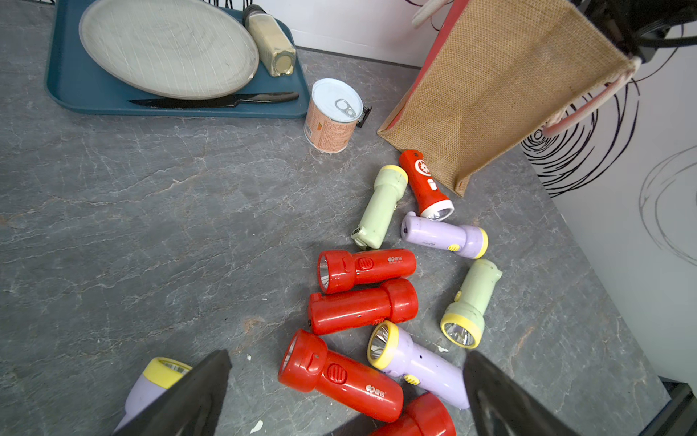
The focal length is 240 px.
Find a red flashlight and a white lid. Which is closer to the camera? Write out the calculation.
Red flashlight: at (345, 270), depth ≈ 26.1 cm
White lid: at (337, 100), depth ≈ 34.2 cm
Comparison: 26.1 < 34.2
Closer to the camera: red flashlight
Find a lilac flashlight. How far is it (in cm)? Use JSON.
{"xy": [400, 358], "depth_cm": 24.6}
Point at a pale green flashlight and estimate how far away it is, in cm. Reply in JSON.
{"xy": [390, 180], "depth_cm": 34.0}
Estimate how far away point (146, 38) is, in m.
0.328
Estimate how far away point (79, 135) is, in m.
0.269
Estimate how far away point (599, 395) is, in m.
0.360
